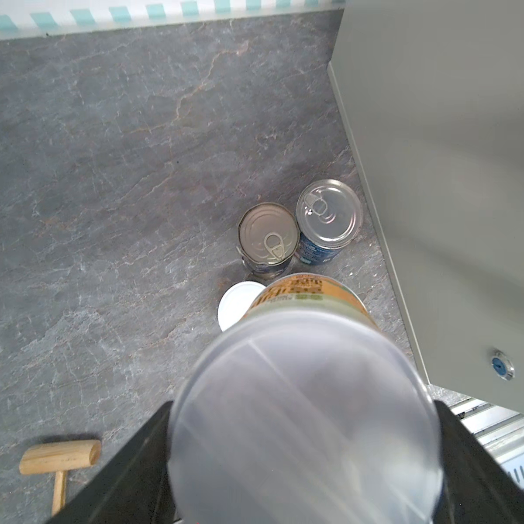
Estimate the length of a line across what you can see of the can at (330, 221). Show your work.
True span ≈ 8.3 cm
Edges: (297, 222), (362, 221)
Apparent span = √((362 − 297)² + (222 − 221)²) = 65 px
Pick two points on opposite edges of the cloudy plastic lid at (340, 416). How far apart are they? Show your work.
True span ≈ 7.1 cm
Edges: (170, 416), (436, 416)
Apparent span = 436 − 170 = 266 px
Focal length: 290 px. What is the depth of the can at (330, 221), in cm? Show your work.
Depth = focal length × true span / apparent span = 290 × 8.3 / 65 = 37.0 cm
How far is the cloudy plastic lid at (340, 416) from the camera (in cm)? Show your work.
Depth = focal length × true span / apparent span = 290 × 7.1 / 266 = 7.7 cm
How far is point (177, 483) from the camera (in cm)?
7.7
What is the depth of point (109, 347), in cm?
39.6
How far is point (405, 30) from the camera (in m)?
0.323
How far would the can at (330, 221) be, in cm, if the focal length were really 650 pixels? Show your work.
Depth = focal length × true span / apparent span = 650 × 8.3 / 65 = 83.0 cm
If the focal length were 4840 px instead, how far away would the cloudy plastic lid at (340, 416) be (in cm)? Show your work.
Depth = focal length × true span / apparent span = 4840 × 7.1 / 266 = 129.2 cm
